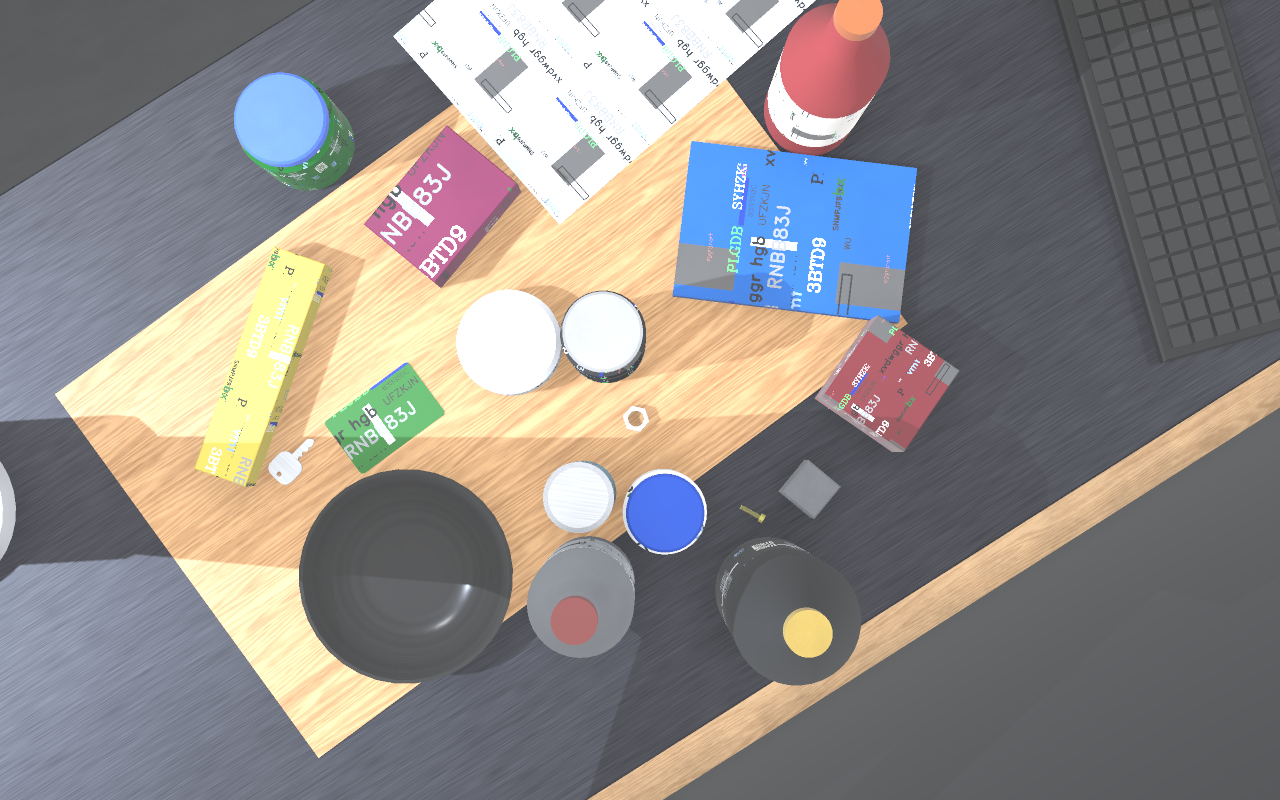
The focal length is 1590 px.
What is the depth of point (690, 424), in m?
1.318
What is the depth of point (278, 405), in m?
1.297
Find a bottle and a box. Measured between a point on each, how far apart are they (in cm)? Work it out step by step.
Bottle: at (787, 611), depth ≈ 103.0 cm
Box: at (263, 368), depth ≈ 128.3 cm
Offset across the image ≈ 43.0 cm
Depth offset = 128.3 - 103.0 = 25.3 cm
Distance = sqrt(offset across the image^2 + depth offset^2) = sqrt(43.0^2 + 25.3^2) = 49.9 cm
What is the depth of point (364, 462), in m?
1.315
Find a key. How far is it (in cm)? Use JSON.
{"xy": [289, 463], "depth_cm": 131.3}
